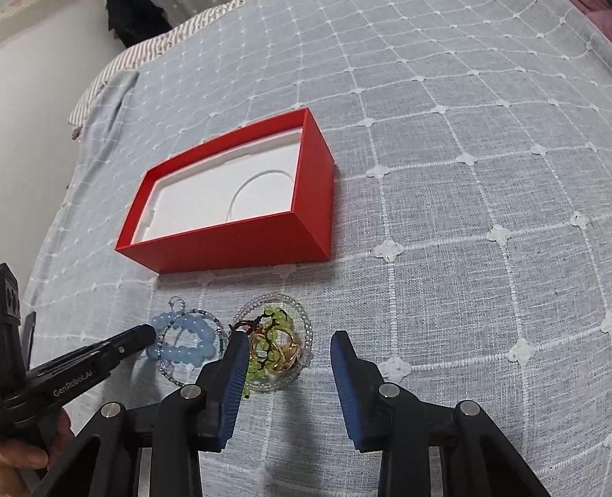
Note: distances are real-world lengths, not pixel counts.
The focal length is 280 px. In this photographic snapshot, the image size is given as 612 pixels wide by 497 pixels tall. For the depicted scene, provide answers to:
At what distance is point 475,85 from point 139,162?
545 mm

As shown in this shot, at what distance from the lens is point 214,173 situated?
0.216 metres

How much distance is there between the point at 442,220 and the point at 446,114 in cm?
12.0

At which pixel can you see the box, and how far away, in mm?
(229, 235), 162 mm

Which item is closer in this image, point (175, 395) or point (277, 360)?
point (175, 395)

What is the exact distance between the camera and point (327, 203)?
0.620 feet

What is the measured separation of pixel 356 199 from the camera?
194 mm

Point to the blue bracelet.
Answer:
[186, 338]

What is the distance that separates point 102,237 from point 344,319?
414 millimetres

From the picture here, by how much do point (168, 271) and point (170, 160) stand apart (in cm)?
10.7

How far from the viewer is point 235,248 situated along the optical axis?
6.94 inches

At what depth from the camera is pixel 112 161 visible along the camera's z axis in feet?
1.872

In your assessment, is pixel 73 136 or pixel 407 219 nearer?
pixel 407 219

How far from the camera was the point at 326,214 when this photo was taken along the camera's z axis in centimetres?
18.2

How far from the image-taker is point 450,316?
5.04 inches

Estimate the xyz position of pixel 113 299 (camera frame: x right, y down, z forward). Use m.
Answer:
(-0.223, 0.055, 0.257)

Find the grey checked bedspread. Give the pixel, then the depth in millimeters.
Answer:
[479,235], 142 millimeters

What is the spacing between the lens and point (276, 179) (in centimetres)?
18.4

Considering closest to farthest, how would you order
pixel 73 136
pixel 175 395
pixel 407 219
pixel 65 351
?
pixel 175 395
pixel 407 219
pixel 65 351
pixel 73 136

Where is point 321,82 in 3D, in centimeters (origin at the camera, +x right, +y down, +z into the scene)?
(2.3, -21.6, 31.1)

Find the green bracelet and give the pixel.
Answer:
[273,338]
